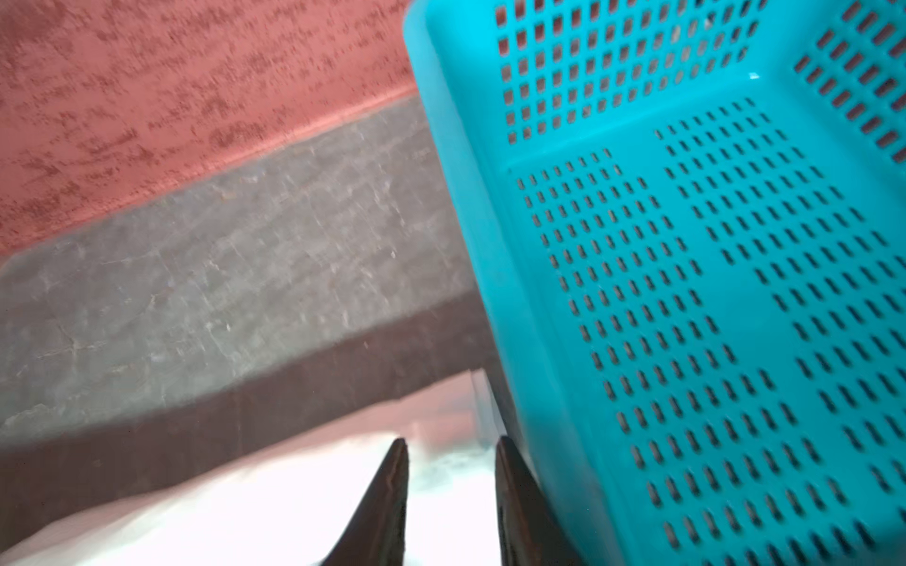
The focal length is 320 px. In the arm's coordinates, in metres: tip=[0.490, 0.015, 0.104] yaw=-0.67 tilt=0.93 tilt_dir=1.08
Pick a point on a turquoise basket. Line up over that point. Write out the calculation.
Turquoise basket: pixel (687, 294)
Spot straight below the gripper: (481, 449)
Error right in the picture ≈ 0.119 m
Error up in the picture ≈ 0.072 m
Picture right, in the arm's axes = (cos(yaw), sin(yaw)) = (cos(-0.67), sin(-0.67)) = (0.784, -0.621)
Picture up, in the arm's axes = (-sin(yaw), cos(yaw)) = (0.621, 0.784)
Move = error right · picture right + error up · picture up = 0.119 · (0.784, -0.621) + 0.072 · (0.621, 0.784) = (0.138, -0.017) m
Goal = tip + move = (0.490, 0.015) + (0.138, -0.017) = (0.628, -0.002) m
Length of the move = √(0.138² + (-0.017)²) = 0.139 m
Lined up already (within 0.02 m)? 0.139 ≥ 0.02, so no
